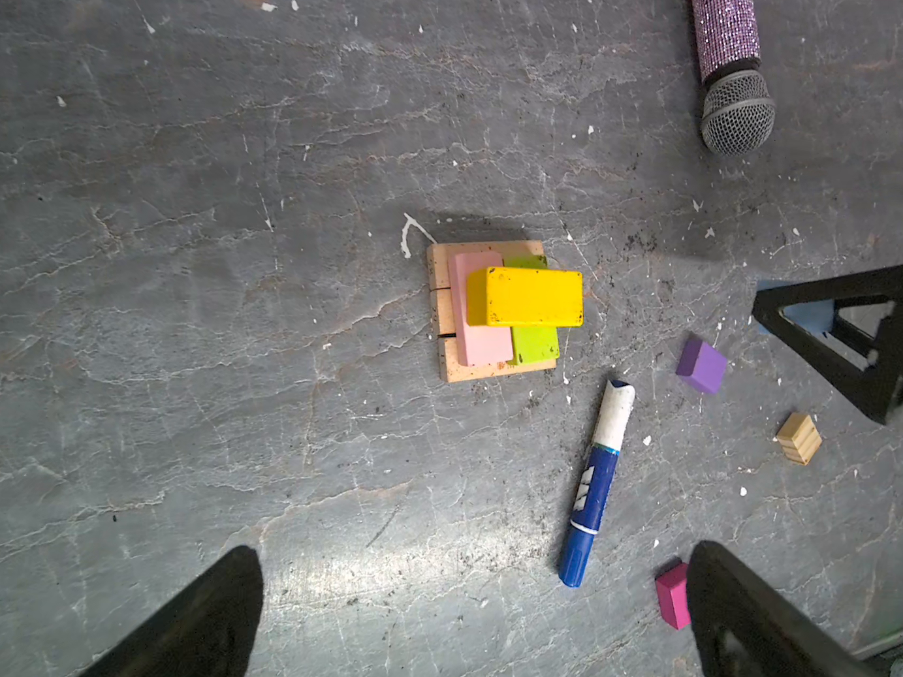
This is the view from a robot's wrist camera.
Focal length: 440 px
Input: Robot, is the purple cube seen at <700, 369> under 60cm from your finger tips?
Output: yes
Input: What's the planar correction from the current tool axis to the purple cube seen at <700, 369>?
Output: Shift 6.9in right and 3.6in down.
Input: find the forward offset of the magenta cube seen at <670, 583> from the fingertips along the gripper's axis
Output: The magenta cube seen at <670, 583> is 5.6in ahead.
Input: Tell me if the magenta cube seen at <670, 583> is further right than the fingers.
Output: yes
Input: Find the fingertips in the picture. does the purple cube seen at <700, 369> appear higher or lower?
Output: The purple cube seen at <700, 369> is higher in the picture.
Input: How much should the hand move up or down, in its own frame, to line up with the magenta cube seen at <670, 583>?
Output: It's 8.5in down in the gripper's frame.
